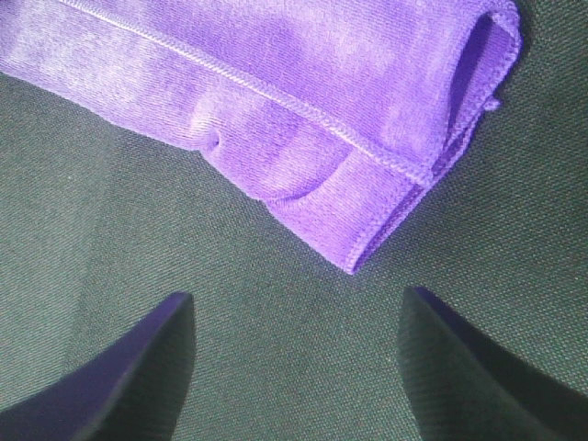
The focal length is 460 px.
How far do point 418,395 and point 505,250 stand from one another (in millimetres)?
115

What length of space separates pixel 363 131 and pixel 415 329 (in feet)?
0.317

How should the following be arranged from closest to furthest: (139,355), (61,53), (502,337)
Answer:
(139,355) → (502,337) → (61,53)

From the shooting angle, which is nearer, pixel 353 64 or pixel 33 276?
pixel 353 64

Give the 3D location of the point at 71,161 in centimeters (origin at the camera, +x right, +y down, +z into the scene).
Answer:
(-13.0, -2.5, 27.1)

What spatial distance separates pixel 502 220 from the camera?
200 mm

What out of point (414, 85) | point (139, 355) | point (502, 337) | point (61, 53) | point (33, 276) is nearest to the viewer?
point (139, 355)

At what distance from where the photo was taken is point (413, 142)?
6.94 inches

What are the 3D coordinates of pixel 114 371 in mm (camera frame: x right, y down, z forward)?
(-31, 29, 80)

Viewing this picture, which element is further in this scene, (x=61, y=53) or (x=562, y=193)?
(x=61, y=53)

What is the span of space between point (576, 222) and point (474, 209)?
0.039m

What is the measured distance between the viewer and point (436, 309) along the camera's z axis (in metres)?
0.103

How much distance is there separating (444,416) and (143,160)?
208 mm

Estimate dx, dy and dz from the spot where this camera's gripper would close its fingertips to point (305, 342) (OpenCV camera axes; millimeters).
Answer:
(6, 39, 116)

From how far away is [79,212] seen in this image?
27.3 centimetres

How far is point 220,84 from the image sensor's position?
20.7 centimetres

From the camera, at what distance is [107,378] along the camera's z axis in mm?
78

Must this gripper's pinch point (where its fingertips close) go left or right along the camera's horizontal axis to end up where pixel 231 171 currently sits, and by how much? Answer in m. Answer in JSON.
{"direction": "left", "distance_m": 0.029}

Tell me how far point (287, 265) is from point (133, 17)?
0.458ft

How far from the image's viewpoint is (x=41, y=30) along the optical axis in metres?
0.255

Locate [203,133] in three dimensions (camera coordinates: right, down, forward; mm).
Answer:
(-42, -33, 212)

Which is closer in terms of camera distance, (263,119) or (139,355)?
(139,355)

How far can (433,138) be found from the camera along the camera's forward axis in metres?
0.173

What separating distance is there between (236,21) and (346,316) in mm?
147

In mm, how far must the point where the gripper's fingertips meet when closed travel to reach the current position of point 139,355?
46

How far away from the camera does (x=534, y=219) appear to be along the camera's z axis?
0.196 m

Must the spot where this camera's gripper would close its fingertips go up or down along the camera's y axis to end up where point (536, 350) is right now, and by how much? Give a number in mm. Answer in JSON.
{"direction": "down", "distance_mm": 32}
